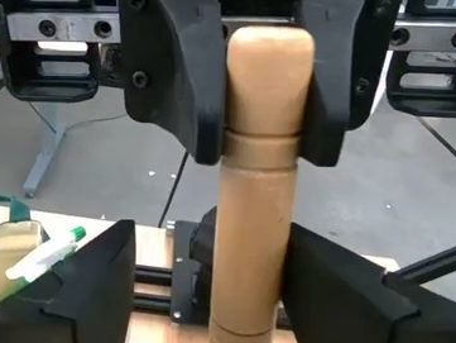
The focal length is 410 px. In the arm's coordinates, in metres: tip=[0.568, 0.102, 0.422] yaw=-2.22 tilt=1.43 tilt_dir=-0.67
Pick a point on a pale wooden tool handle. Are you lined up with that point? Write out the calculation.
Pale wooden tool handle: pixel (269, 60)
Where the gripper would land if it went straight down: (207, 242)
Error right in the image ≈ 0.003 m
Error up in the image ≈ -0.009 m (measured parallel to the ground, though from here the point appears above the landing spot)
Image right, in the arm's axes = (cos(yaw), sin(yaw)) = (cos(-2.22), sin(-2.22)) = (-0.605, -0.797)
Image up, in the arm's axes = (-sin(yaw), cos(yaw)) = (0.797, -0.605)
Move = error right × image right + error up × image up = 0.003 × (-0.605, -0.797) + (-0.009) × (0.797, -0.605) = (-0.009, 0.003) m
Goal = tip + move = (0.568, 0.102) + (-0.009, 0.003) = (0.559, 0.105) m
Distance to move = √((-0.009)² + 0.003²) = 0.009 m
Lined up (within 0.02 m)? 0.009 < 0.02, so yes
